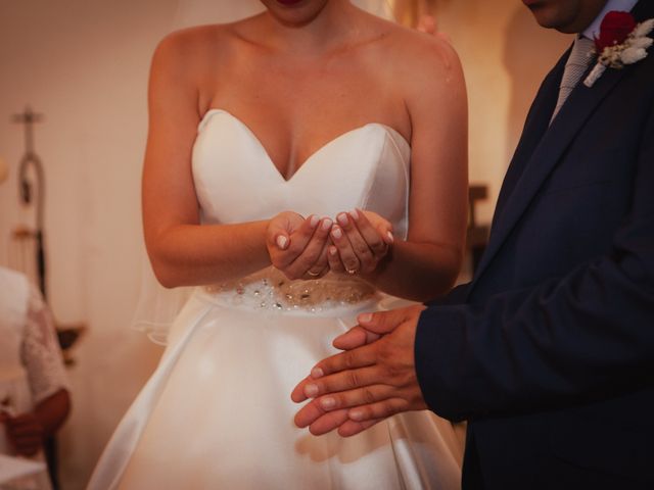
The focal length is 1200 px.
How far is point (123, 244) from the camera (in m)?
2.167
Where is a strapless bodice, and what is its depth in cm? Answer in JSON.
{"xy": [313, 183], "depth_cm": 155.0}
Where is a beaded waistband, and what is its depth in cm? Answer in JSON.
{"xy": [293, 292], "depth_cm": 157.3}
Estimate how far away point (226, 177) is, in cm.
156.2
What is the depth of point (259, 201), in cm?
157.3
